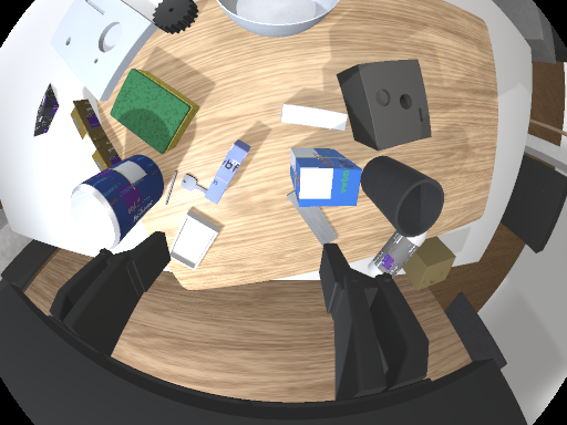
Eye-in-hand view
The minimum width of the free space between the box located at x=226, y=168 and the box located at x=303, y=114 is 4.4cm.
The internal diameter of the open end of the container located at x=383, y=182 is 5.9cm.
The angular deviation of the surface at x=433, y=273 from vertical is 87°.
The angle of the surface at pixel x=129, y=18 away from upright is 90°.
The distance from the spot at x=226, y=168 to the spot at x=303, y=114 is 9.5cm.
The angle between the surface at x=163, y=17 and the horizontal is 1°.
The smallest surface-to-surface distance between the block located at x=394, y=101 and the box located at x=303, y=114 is 1.0cm.
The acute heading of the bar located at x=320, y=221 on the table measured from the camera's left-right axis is 57°.
